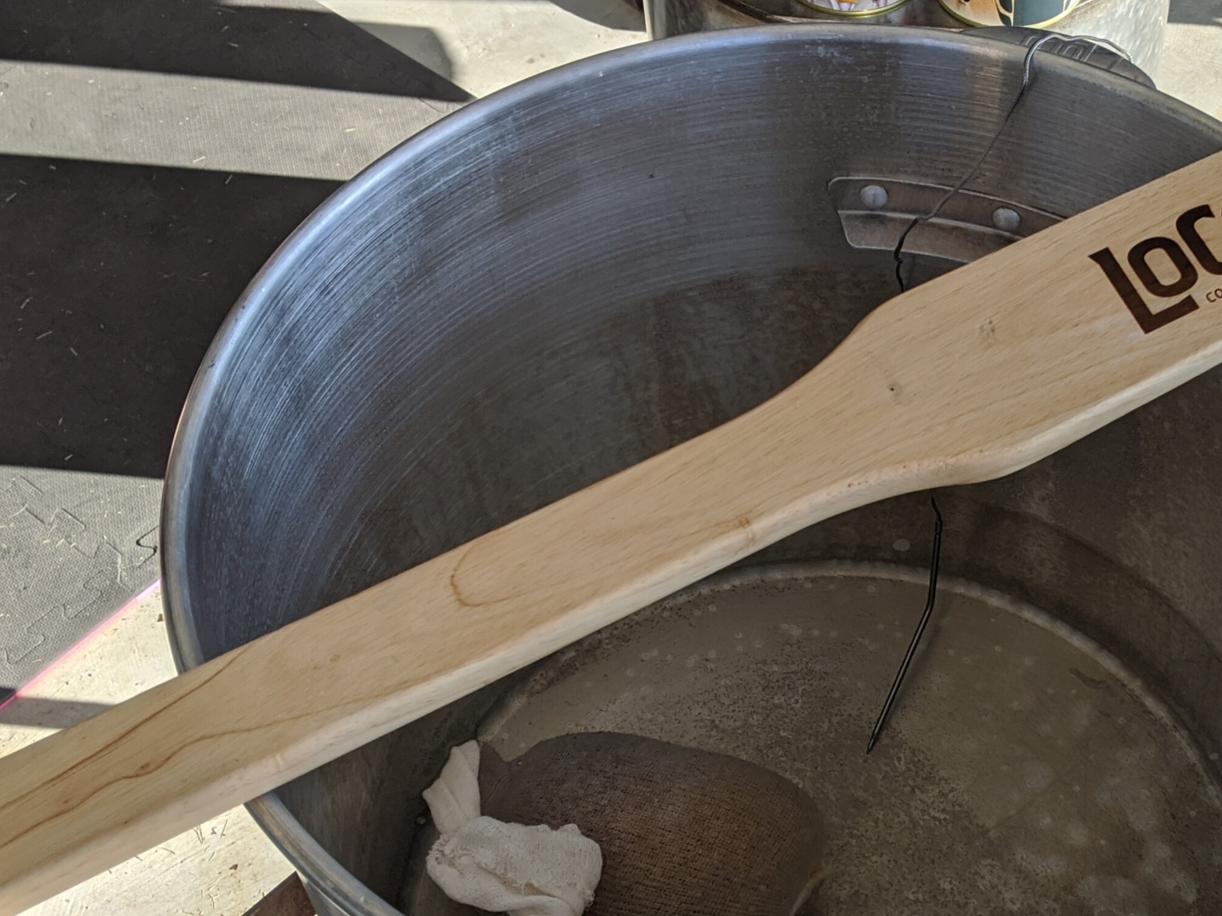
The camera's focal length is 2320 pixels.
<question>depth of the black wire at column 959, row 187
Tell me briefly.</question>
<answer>Approximately 100 cm.</answer>
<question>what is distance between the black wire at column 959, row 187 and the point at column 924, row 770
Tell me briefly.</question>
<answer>28 cm</answer>
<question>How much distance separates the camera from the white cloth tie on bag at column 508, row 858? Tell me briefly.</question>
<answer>Approximately 97 cm.</answer>
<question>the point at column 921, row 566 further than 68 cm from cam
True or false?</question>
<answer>true</answer>
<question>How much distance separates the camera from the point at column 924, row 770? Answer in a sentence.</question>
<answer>The point at column 924, row 770 sits about 111 cm away.</answer>
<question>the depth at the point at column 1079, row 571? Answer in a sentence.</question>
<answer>The point at column 1079, row 571 sits about 115 cm away.</answer>
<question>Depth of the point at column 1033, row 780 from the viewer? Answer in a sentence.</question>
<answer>It's 111 cm away.</answer>
